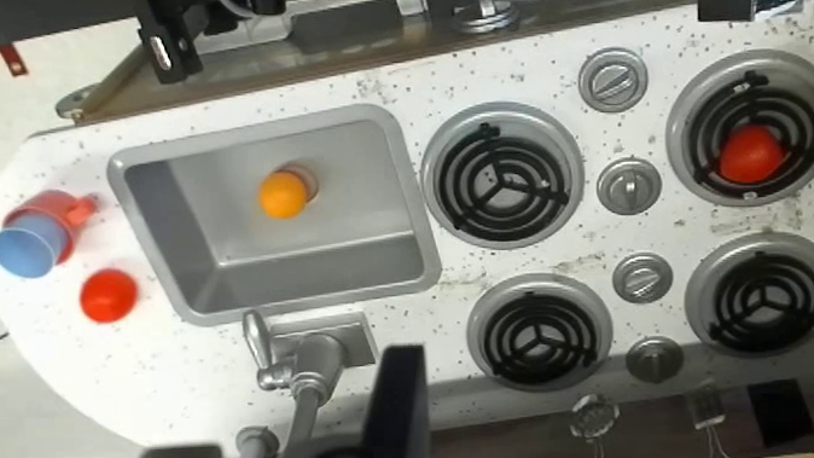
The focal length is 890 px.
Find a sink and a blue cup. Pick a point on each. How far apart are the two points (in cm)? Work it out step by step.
Sink: at (364, 202), depth: about 81.2 cm
Blue cup: at (29, 243), depth: about 69.6 cm
Difference in the image plane: about 24.6 cm
Depth difference = 81.2 - 69.6 = 11.6 cm
Distance = sqrt(difference in the image plane^2 + depth difference^2) = sqrt(24.6^2 + 11.6^2) = 27.2 cm
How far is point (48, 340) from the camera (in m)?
0.831
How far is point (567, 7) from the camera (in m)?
0.694
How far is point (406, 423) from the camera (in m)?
0.127
